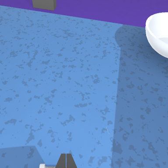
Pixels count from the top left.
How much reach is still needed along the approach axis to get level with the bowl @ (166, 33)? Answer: about 175 mm
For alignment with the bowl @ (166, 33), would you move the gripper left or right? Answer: right
